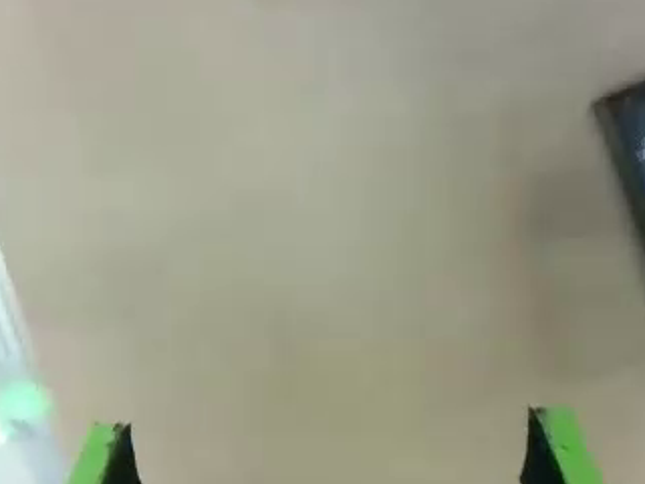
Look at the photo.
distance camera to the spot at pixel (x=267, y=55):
26.2 cm.
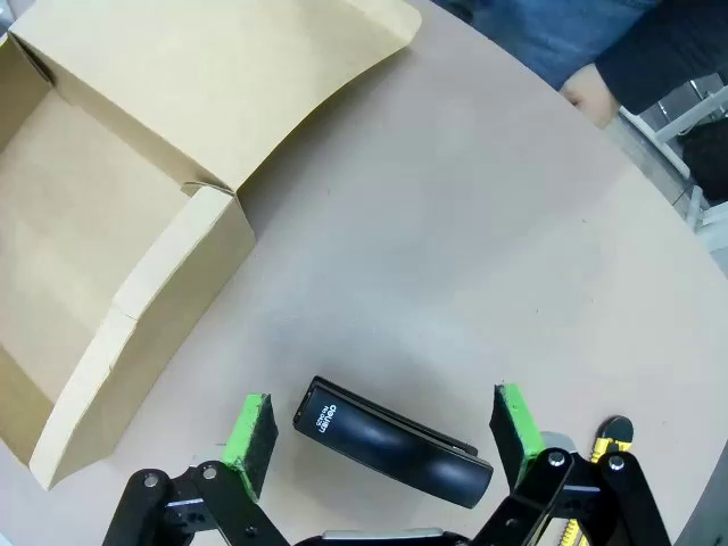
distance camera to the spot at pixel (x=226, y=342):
24.7 cm.
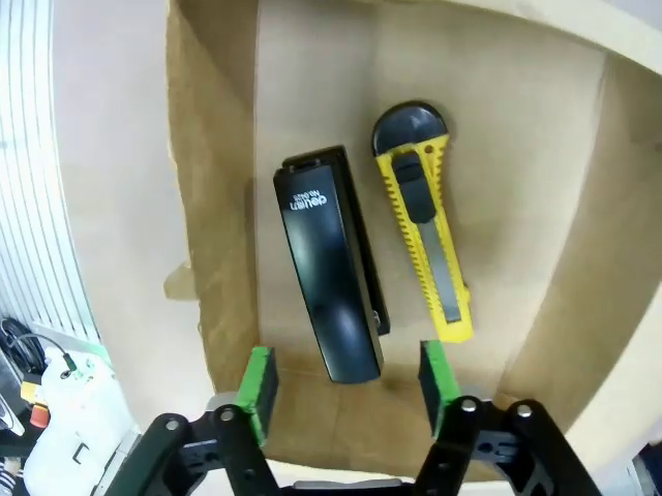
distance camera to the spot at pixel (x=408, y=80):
16.3 cm.
